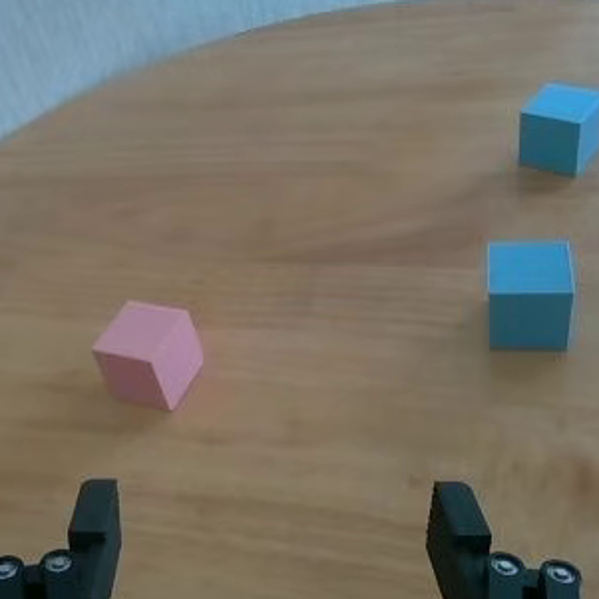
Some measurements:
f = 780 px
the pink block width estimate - 4.6 cm
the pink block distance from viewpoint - 30.4 cm
